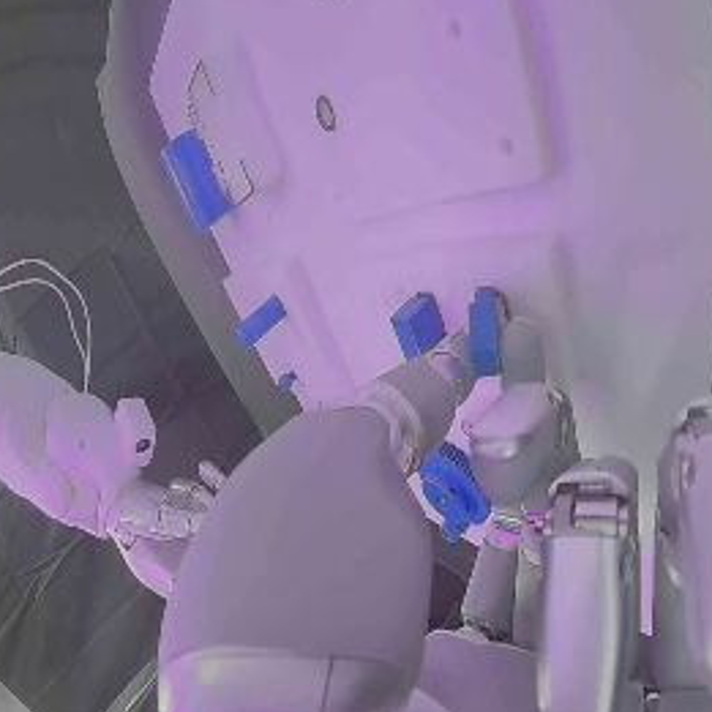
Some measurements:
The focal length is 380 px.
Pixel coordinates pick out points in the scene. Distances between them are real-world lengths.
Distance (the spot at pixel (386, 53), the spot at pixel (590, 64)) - 2.6 inches.
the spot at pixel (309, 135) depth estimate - 6.6 inches.
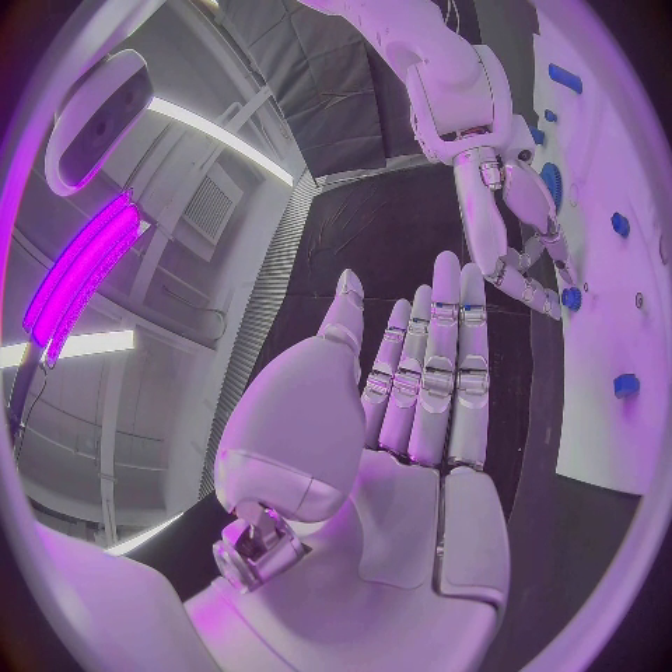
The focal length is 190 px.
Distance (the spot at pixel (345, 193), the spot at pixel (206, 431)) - 73.7 inches.
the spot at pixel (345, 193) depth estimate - 50.5 inches.
